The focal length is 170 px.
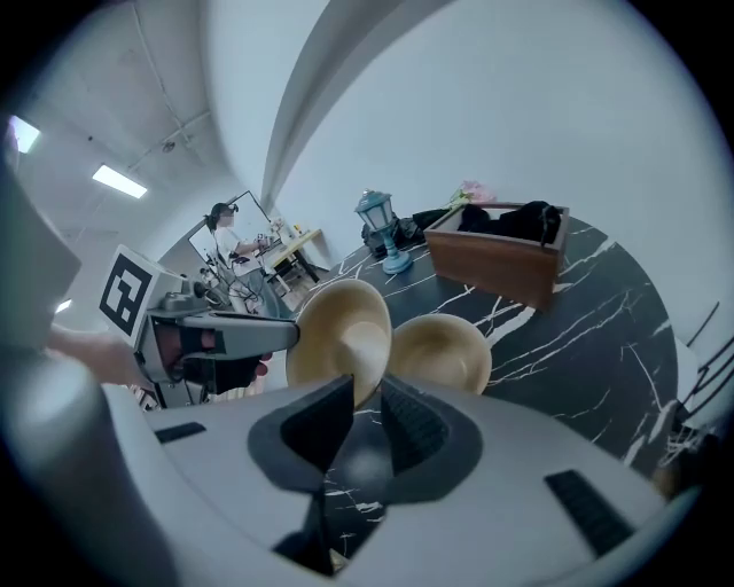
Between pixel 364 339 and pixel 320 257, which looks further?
pixel 320 257

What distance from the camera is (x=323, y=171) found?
95.1 cm

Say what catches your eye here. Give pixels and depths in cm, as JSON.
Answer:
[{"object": "held bowl", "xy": [338, 330], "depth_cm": 16.9}]

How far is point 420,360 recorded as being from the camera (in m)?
0.197

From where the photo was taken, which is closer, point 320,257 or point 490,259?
point 490,259

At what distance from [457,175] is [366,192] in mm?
374

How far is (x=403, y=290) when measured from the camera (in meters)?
0.341

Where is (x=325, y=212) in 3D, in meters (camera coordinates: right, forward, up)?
(-0.340, 1.317, 0.636)

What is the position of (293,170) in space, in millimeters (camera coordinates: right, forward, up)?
(-610, 1197, 997)

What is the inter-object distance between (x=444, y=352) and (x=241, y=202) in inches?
118.58

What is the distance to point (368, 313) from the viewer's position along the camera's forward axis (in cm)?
15.5

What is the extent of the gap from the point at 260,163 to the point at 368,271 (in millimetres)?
1605

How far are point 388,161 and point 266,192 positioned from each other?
2.038 meters

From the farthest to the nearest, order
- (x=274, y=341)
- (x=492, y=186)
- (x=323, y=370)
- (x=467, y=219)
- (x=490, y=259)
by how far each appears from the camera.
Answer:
(x=492, y=186), (x=467, y=219), (x=490, y=259), (x=323, y=370), (x=274, y=341)

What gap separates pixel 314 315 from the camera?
0.163 meters

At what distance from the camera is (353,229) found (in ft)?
3.904

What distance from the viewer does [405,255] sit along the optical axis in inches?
15.74

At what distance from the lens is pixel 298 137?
2.783ft
